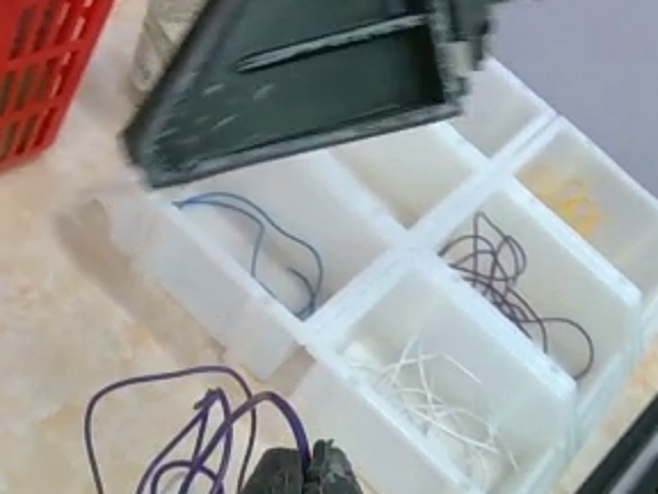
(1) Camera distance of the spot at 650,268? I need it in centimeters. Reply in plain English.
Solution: The distance between the lens and the spot at 650,268 is 77.0 centimeters.
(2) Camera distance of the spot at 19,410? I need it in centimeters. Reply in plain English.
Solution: The distance between the lens and the spot at 19,410 is 51.3 centimeters.
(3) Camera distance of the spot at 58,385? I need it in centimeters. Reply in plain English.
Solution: The distance between the lens and the spot at 58,385 is 53.3 centimeters.
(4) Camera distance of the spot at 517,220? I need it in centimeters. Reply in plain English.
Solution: The distance between the lens and the spot at 517,220 is 67.9 centimeters.
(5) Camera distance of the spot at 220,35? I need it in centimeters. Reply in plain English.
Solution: The distance between the lens and the spot at 220,35 is 22.2 centimeters.
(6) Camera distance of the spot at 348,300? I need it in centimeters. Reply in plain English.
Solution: The distance between the lens and the spot at 348,300 is 55.8 centimeters.
